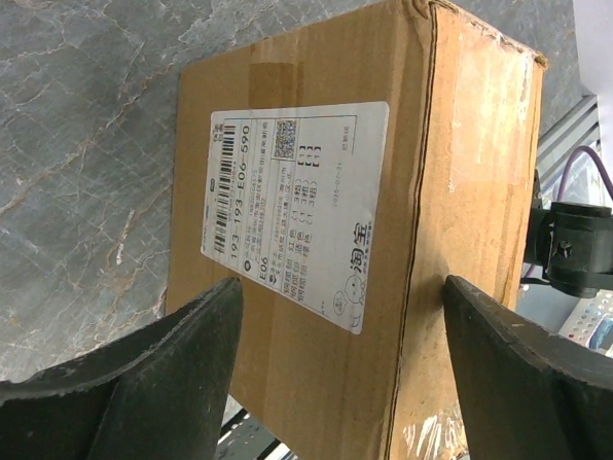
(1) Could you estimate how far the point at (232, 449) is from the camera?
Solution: 342 millimeters
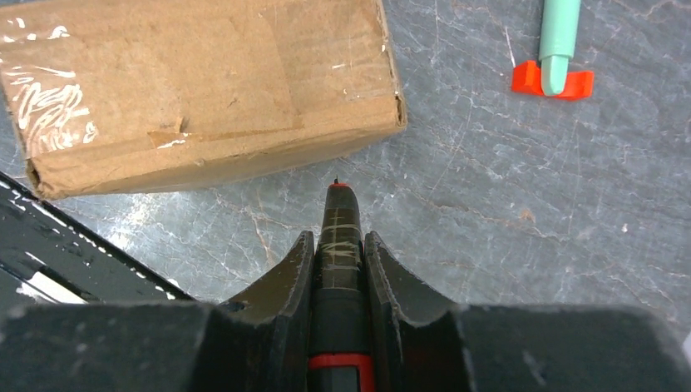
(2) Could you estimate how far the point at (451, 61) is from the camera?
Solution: 371 millimeters
